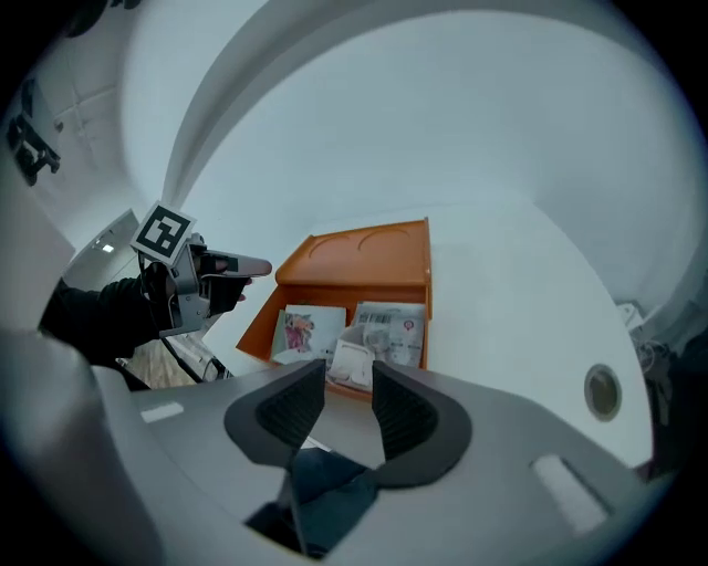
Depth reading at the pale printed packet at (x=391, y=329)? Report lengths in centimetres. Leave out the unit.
19.6
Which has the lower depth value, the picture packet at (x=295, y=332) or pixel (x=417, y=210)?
picture packet at (x=295, y=332)
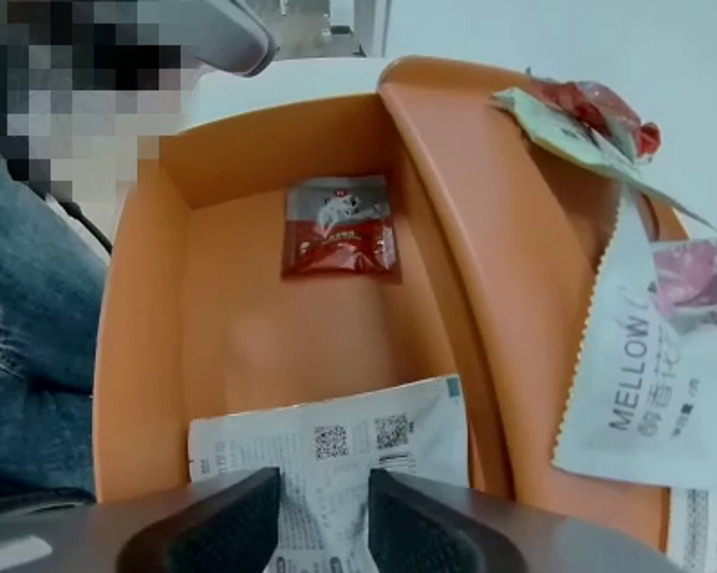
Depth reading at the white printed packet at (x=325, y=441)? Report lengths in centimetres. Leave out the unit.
9.7
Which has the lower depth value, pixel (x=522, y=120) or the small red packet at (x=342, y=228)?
pixel (x=522, y=120)
